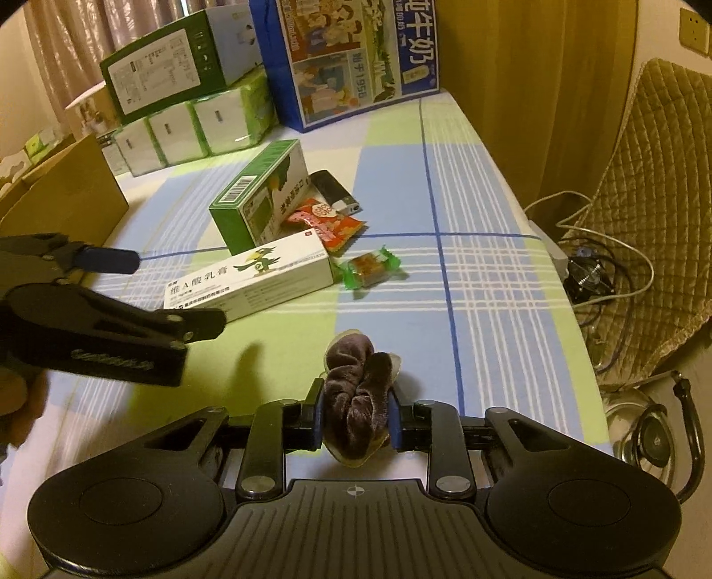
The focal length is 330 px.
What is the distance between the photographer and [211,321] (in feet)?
0.58

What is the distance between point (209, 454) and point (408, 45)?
57.2cm

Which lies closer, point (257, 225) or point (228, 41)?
point (257, 225)

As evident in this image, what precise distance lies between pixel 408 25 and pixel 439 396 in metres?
0.53

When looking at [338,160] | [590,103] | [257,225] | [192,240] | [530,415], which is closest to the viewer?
[530,415]

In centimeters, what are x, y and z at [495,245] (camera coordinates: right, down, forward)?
(11.2, -5.0, 24.8)

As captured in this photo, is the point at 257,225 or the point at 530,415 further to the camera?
the point at 257,225

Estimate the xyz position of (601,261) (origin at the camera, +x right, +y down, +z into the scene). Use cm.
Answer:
(55.4, -10.4, 59.7)

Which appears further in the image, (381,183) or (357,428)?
(381,183)

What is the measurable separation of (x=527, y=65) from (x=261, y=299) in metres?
0.67

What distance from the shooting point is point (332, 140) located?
398 mm

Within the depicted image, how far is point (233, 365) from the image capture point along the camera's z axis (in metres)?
0.21

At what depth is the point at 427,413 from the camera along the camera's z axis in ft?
0.31

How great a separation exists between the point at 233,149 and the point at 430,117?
29.2cm

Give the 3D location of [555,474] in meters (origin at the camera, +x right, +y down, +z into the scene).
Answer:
(0.041, 0.034, 0.053)

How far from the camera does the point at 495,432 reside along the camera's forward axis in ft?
0.25

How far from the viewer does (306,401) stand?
11.2cm

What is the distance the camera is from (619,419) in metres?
0.27

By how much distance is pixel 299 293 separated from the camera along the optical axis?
0.23m

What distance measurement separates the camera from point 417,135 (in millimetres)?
385

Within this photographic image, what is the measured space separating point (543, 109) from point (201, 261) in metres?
0.71

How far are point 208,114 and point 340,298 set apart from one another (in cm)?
35.6

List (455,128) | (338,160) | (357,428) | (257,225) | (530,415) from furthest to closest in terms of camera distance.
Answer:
(455,128)
(338,160)
(257,225)
(530,415)
(357,428)
